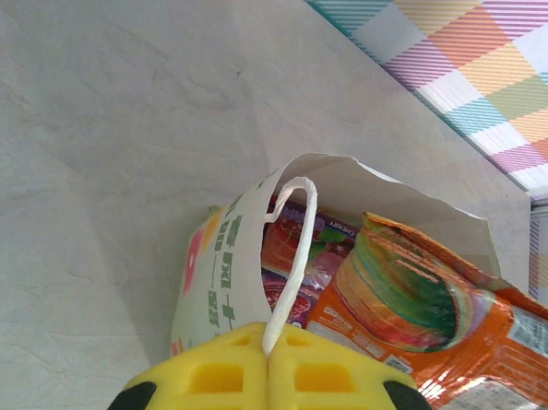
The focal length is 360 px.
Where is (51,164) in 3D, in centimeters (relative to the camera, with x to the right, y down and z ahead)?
(-21.2, -3.9, 33.7)

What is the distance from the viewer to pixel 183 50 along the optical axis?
1.427 feet

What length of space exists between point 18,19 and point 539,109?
80.3 centimetres

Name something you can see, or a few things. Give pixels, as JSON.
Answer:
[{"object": "white handle", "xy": [303, 251]}]

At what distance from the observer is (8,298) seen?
11.91 inches

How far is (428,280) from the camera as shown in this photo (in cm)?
16.1

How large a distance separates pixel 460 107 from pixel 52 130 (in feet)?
2.292

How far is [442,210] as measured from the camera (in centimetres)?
24.4

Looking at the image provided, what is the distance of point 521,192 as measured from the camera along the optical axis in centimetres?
87.9

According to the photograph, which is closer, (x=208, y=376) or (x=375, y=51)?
(x=208, y=376)

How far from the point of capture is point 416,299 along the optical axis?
0.163 meters

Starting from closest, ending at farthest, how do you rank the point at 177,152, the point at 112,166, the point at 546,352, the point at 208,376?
the point at 208,376, the point at 546,352, the point at 112,166, the point at 177,152

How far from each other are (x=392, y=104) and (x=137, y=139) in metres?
0.457

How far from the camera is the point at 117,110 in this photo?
14.95 inches

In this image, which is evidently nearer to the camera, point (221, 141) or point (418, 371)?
point (418, 371)

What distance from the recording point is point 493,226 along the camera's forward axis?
776 mm

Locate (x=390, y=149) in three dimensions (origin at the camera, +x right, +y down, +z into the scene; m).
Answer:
(0.199, -0.095, 0.625)

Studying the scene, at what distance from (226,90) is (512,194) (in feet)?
2.421
